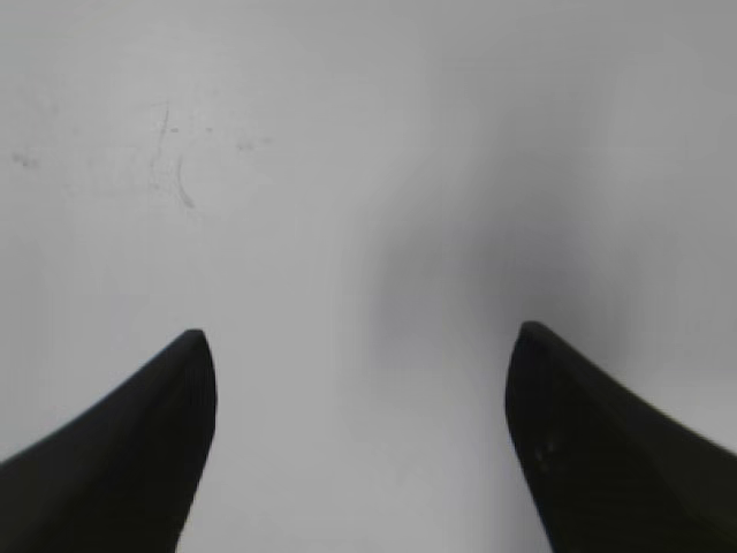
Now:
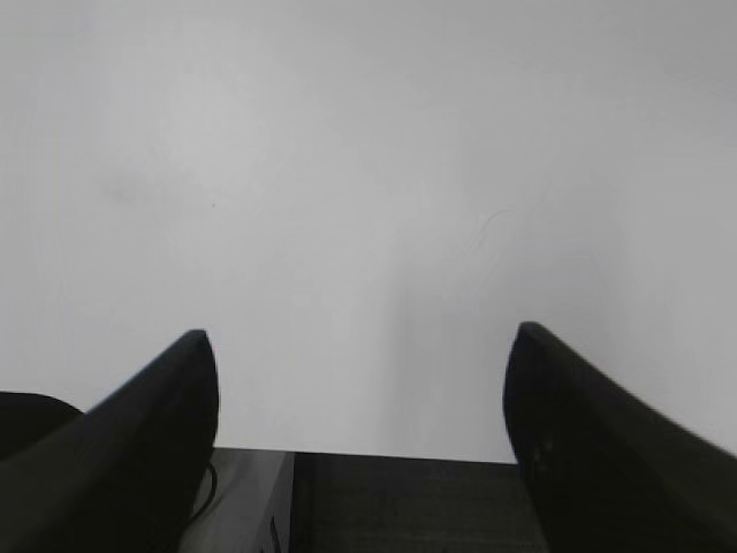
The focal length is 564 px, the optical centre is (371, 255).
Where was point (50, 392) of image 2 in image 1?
out of view
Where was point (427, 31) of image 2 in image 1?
[342, 301]
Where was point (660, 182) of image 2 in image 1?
hidden
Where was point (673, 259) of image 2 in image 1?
hidden
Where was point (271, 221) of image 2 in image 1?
hidden
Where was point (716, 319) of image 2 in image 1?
hidden
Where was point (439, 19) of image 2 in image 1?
[352, 291]
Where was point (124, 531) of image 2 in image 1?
on the gripper
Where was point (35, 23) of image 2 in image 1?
out of view
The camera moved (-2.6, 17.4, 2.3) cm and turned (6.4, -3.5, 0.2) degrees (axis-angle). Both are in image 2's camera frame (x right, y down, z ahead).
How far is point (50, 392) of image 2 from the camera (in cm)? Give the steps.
Same point in image 1: out of view, so can't triangulate
Depth by eye ≈ 30.5 cm
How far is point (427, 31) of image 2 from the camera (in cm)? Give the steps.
Same point in image 1: (342, 301)
Lens distortion: small
With the camera's turn undone = (342, 301) rotated by (-6.4, 3.5, -0.2) degrees = (377, 365)
Parallax in y = 365 − 31 = 334 px
Pixels from centre = 365 − 255 = 110 px
Depth = (focal length × move down − pixels from centre × move ahead) / parallax = (564 × 17.4 − 110 × 2.3) / 334 = (9813.6 − 253) / 334 = 9560.6 / 334 = 28.6 cm
